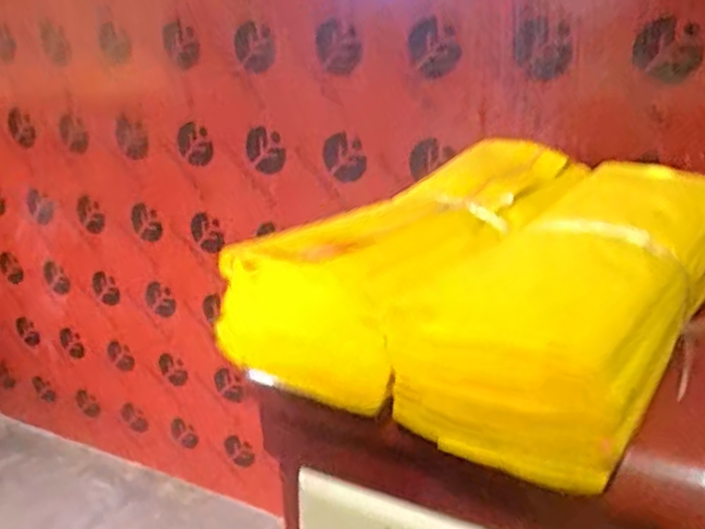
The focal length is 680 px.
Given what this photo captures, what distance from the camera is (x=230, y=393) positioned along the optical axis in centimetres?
128.7

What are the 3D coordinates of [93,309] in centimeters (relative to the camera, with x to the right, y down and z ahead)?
(-51.0, 8.9, 138.0)

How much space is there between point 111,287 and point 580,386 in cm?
116.5

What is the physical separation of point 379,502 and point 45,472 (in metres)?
1.30

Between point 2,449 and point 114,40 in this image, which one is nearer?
point 114,40

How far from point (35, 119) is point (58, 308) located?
0.39 metres

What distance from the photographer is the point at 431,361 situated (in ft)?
1.10

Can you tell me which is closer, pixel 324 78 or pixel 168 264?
pixel 324 78

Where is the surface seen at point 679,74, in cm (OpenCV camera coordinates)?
(34.9, -20.2, 71.3)

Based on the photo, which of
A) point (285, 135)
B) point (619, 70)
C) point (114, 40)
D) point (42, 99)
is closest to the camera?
point (619, 70)

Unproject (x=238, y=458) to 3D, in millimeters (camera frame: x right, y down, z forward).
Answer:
(-220, 376, 1344)

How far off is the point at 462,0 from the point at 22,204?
0.96m

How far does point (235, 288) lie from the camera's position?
1.378 feet

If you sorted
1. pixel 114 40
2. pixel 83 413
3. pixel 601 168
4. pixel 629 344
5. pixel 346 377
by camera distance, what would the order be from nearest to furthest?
pixel 629 344 < pixel 346 377 < pixel 601 168 < pixel 114 40 < pixel 83 413

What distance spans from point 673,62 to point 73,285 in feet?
3.76

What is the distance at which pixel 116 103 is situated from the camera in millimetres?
1356

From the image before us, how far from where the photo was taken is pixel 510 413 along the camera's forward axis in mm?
325

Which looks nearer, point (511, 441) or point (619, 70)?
point (511, 441)

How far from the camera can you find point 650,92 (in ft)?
2.40

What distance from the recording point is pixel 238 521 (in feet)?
4.26

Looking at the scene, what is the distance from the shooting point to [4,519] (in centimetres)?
139.4

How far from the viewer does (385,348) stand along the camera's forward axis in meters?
0.36

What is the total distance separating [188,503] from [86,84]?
2.698 feet
